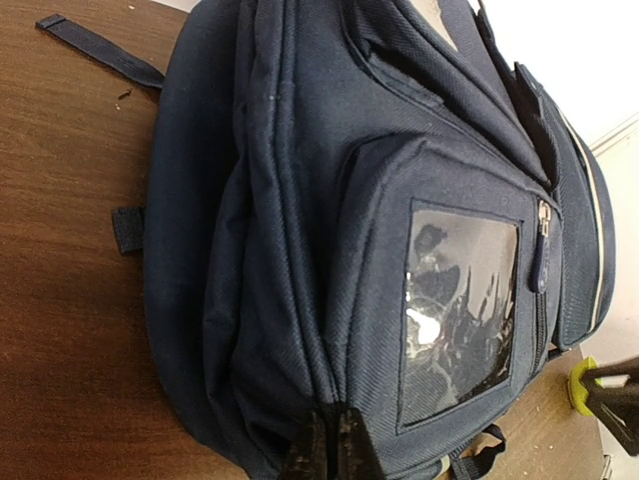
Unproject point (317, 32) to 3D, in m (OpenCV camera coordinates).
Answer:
(-0.004, -0.072, 0.096)

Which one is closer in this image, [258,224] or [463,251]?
[258,224]

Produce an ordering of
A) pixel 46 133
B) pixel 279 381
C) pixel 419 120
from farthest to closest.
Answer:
pixel 46 133
pixel 419 120
pixel 279 381

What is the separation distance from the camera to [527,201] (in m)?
0.144

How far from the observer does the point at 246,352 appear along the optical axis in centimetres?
9.6

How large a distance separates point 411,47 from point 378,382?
11.3 cm

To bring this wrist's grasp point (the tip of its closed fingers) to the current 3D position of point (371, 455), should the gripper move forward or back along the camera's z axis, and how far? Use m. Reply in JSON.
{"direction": "back", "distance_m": 0.026}

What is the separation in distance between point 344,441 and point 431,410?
1.93 inches

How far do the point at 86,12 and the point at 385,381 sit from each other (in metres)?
0.366

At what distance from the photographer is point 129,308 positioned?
144 mm

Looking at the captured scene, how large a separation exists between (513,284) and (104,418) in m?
0.197

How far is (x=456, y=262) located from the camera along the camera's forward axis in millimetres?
111

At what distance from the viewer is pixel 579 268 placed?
208 mm

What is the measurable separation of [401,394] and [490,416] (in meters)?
0.077

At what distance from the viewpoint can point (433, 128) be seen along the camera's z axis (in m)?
0.111

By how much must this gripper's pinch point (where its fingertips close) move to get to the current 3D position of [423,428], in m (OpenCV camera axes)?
(0.034, 0.012, 0.014)

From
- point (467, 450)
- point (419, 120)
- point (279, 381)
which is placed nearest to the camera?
point (279, 381)

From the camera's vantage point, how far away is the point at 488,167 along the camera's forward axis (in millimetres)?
119

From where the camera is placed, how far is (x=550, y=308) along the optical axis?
17.0cm

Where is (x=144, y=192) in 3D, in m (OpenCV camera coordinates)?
(-0.108, -0.034, 0.176)

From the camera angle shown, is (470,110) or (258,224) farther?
(470,110)

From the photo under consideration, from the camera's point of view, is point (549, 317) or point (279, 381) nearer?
point (279, 381)

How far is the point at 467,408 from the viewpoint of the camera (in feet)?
0.405

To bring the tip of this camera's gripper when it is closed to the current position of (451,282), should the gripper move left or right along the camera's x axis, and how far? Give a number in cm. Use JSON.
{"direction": "right", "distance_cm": 4.2}

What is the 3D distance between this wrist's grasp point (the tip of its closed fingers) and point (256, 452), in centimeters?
3.1

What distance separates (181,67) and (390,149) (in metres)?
0.111

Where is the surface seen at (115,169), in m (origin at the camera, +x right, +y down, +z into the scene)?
(-0.126, -0.048, 0.169)
